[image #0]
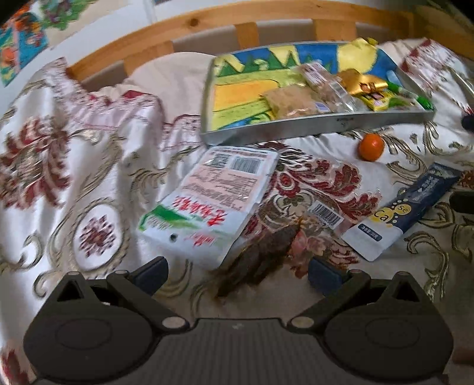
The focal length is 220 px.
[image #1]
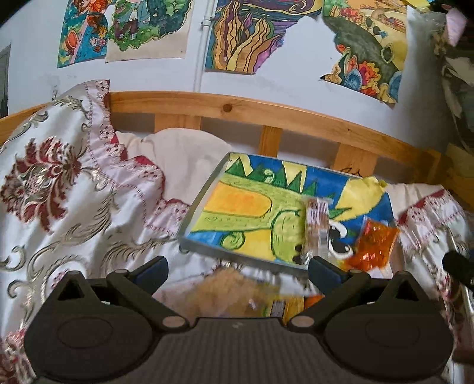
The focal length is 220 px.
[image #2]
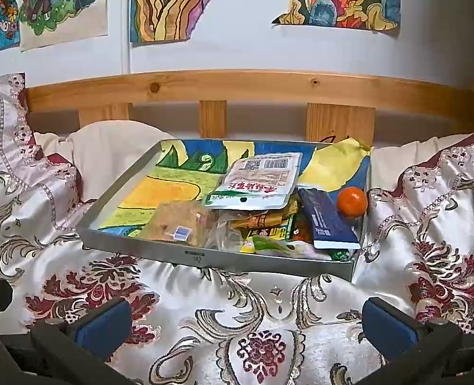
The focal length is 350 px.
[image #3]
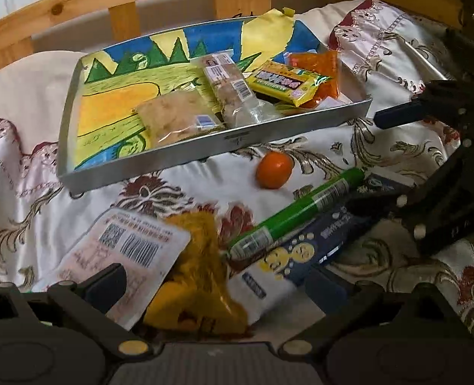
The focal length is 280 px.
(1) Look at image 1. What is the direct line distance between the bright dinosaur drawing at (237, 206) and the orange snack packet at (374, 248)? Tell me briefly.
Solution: Around 0.249 meters.
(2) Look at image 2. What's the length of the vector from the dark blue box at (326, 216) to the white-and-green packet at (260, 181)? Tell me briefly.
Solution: About 0.102 meters.
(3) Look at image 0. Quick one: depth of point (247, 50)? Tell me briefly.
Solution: Around 0.367 meters.
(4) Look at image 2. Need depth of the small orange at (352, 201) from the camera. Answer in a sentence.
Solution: That's 0.366 meters.
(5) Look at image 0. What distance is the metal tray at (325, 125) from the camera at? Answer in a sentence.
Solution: That's 0.248 meters.
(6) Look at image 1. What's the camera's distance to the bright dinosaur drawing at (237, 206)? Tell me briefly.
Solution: About 0.396 meters from the camera.
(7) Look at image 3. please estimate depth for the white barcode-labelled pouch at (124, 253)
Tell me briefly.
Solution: 0.199 meters.
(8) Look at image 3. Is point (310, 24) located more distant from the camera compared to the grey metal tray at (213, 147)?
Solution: Yes
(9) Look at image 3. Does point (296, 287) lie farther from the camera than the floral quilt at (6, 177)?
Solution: No
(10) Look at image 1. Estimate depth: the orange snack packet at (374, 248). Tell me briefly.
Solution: Estimated at 0.291 meters.
